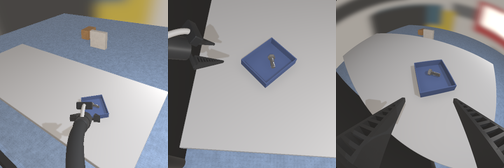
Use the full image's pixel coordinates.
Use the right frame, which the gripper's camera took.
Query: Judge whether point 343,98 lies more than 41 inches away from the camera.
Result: No.
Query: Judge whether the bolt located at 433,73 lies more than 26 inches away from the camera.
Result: No.
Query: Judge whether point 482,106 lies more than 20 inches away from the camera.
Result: No.
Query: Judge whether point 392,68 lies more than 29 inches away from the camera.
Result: No.
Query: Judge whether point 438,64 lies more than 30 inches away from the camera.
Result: No.
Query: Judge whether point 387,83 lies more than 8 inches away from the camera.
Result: Yes.
